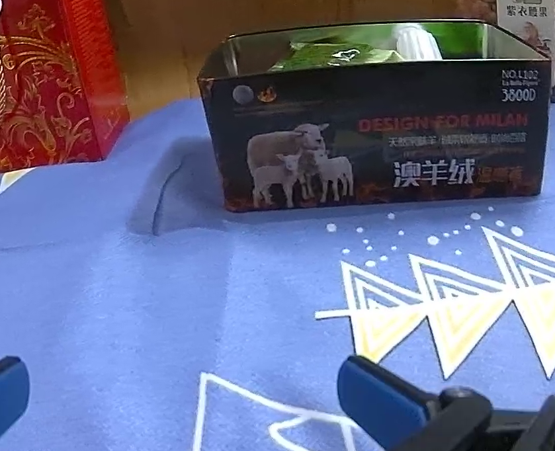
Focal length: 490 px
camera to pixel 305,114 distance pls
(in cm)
Roughly 26.0cm.
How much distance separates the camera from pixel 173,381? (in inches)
Roughly 7.6in from the viewpoint.
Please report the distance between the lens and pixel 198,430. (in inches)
6.8in, roughly.
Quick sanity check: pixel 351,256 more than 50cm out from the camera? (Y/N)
N
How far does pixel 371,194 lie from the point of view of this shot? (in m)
The depth is 0.285m.
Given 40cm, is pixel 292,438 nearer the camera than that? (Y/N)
Y
